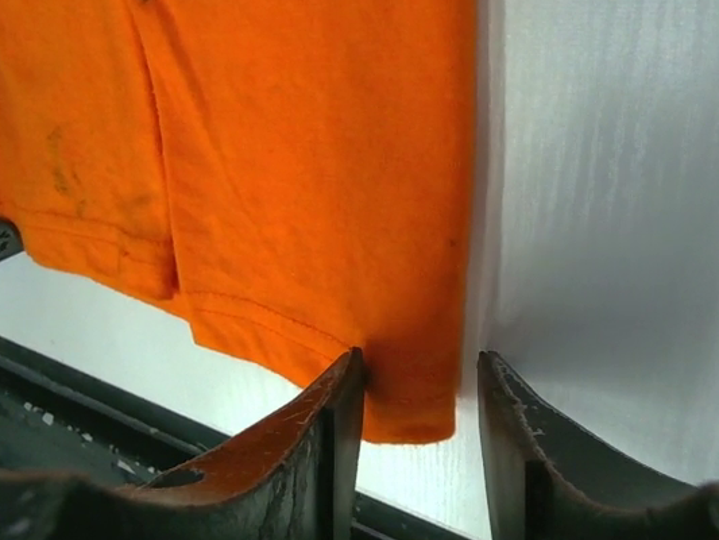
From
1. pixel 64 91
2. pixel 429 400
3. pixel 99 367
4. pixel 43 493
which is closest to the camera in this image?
pixel 43 493

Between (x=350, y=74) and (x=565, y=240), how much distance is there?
0.198 feet

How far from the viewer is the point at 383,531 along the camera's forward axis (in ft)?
0.67

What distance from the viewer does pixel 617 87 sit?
0.342ft

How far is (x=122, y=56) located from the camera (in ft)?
0.58

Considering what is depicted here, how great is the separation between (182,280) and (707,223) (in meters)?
0.15

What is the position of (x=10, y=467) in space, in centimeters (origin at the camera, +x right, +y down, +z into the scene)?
(-21.5, 12.3, 38.8)

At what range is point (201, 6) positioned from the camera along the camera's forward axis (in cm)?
15.3

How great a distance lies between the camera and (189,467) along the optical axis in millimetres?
80

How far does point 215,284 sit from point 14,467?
28.5 centimetres

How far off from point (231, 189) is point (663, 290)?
0.12 m

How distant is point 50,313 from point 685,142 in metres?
0.27

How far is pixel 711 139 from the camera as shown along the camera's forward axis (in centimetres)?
9.7

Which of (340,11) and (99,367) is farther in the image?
(99,367)

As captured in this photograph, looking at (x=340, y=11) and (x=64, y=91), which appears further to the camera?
(x=64, y=91)

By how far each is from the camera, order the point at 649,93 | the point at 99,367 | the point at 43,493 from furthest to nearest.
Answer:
the point at 99,367
the point at 649,93
the point at 43,493

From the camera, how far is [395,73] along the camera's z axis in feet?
0.41

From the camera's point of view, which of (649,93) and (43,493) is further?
(649,93)

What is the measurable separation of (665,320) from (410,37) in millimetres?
79

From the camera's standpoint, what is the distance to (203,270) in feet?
0.61

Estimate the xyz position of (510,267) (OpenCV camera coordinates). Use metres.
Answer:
(0.035, 0.000, 0.131)

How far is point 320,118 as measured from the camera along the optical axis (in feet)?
0.47

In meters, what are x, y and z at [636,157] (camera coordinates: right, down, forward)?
(0.053, -0.022, 0.106)
